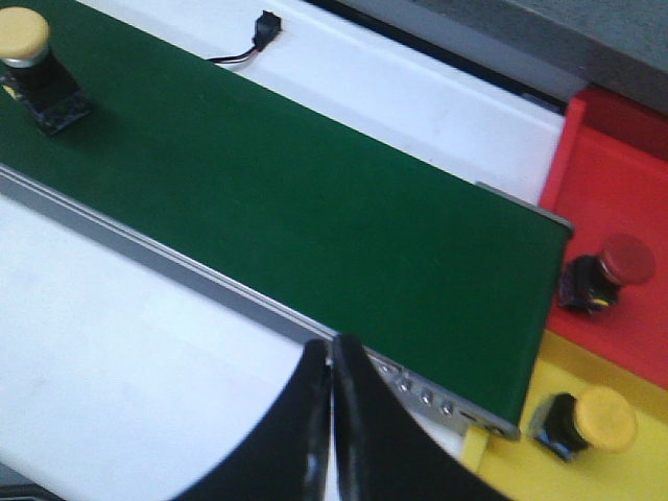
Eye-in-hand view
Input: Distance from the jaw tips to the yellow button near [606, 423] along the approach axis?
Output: 16 centimeters
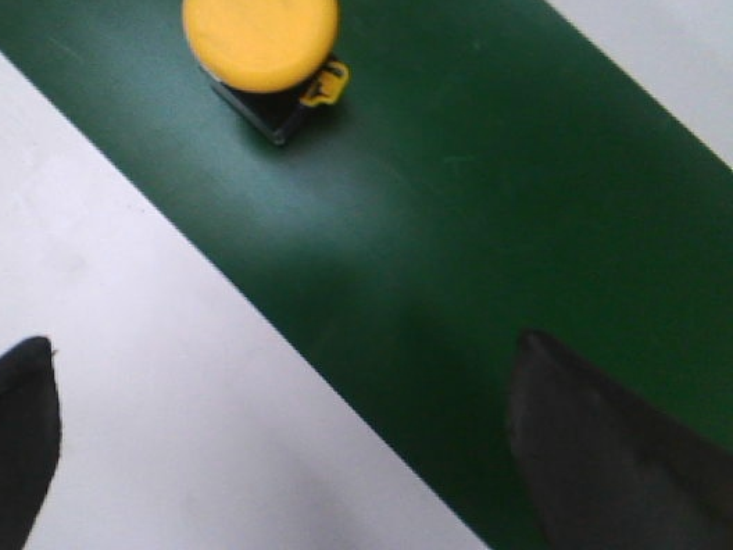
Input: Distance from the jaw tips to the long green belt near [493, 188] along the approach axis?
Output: 12 centimeters
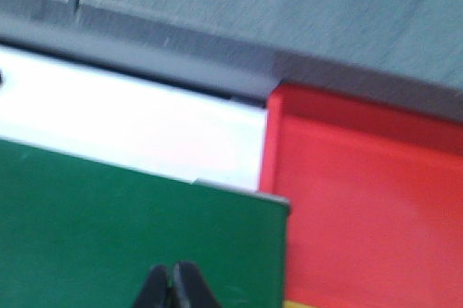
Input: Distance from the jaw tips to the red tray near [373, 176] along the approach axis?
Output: 35 centimeters
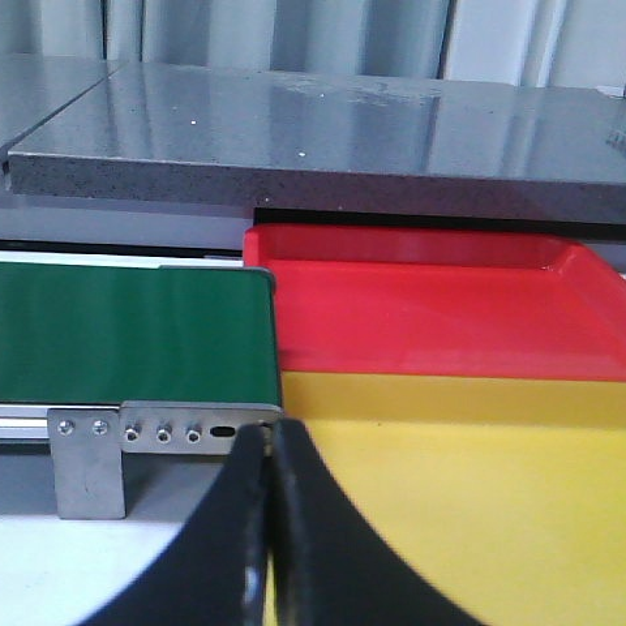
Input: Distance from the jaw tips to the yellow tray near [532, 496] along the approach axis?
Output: 20 centimeters
